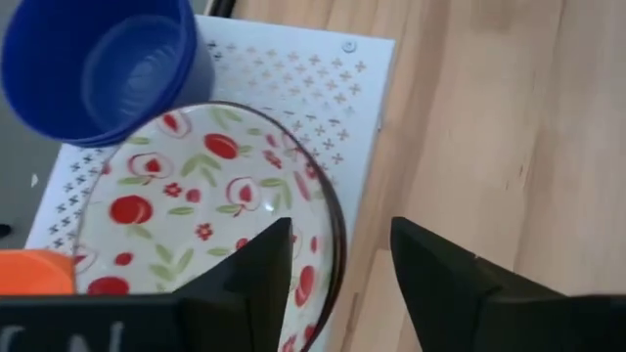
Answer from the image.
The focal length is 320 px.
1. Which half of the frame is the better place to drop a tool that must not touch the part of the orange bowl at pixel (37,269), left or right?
right
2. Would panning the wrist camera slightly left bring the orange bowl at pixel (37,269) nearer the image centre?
yes
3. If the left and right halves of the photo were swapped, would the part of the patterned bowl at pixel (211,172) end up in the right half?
yes
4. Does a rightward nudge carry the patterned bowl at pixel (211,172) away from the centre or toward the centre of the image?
toward the centre
